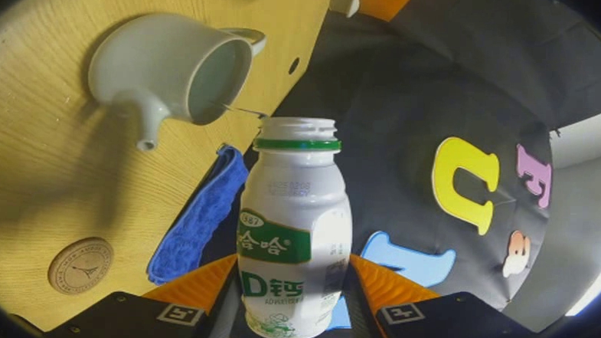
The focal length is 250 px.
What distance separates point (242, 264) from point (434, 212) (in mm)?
553

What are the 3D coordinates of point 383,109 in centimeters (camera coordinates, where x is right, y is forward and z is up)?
(22.5, 61.8, 18.1)

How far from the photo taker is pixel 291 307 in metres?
0.106

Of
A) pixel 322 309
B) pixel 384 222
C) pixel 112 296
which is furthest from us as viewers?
pixel 384 222

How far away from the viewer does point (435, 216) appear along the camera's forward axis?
52.3 cm

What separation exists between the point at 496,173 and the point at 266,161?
778mm

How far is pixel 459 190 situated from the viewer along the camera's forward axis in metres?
0.571

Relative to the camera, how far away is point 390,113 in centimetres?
61.7

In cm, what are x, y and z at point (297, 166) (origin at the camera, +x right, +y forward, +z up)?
(-0.1, 10.0, 0.1)

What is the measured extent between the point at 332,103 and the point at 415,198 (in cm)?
35.0

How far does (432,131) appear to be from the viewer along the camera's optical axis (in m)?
0.606

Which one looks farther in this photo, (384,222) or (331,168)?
(384,222)

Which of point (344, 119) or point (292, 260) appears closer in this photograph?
point (292, 260)

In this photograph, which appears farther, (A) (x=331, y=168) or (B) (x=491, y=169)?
(B) (x=491, y=169)

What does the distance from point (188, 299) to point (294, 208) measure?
6.5cm

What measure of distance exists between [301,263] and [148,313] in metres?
0.069

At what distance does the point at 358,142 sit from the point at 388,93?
18.4 centimetres

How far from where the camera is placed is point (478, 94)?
0.599 meters

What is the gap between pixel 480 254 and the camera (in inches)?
19.82

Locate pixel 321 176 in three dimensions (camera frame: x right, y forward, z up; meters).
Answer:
(0.009, 0.103, -0.004)

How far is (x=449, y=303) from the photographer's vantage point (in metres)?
0.068

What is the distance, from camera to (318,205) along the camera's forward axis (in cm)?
10.0

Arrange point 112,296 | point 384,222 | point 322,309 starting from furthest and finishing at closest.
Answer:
point 384,222 > point 322,309 > point 112,296
